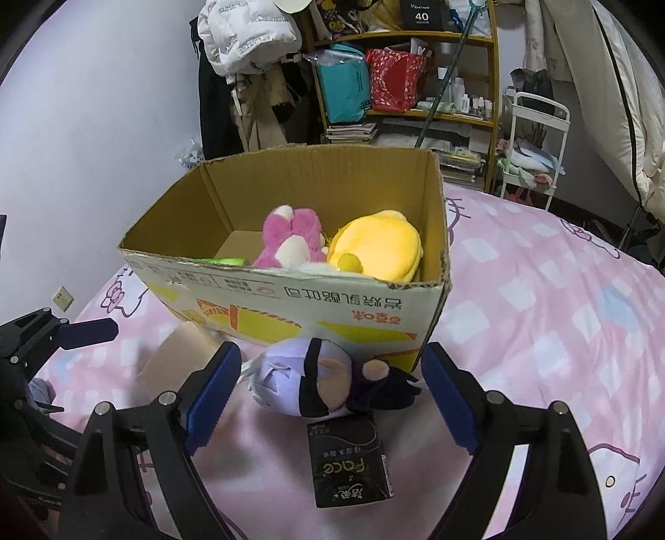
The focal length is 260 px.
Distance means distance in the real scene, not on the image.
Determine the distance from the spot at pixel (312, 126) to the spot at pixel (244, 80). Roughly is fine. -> 39 centimetres
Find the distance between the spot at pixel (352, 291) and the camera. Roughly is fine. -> 11 centimetres
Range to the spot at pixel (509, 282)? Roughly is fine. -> 21 centimetres
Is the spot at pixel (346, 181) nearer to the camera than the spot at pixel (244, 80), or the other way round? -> the spot at pixel (346, 181)
